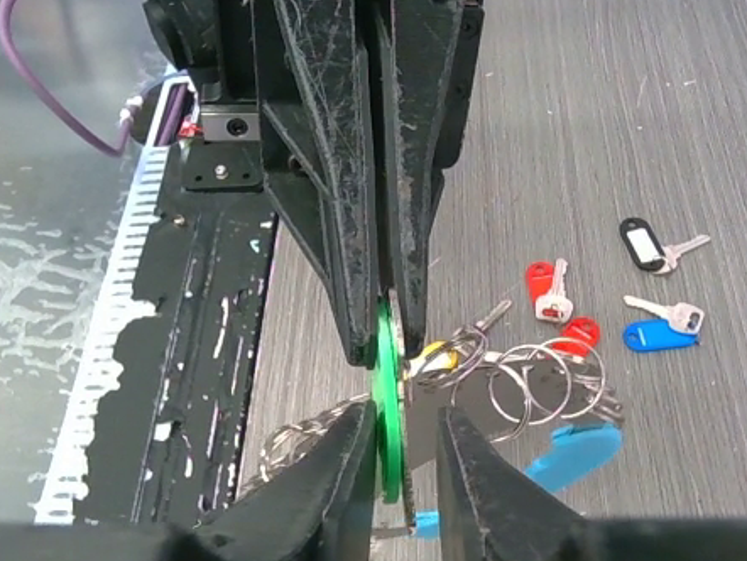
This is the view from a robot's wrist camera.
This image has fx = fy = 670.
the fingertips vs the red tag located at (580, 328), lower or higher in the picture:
lower
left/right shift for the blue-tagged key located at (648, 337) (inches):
right 6.1
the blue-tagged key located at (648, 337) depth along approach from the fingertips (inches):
7.9
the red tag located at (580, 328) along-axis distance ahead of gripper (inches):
8.3
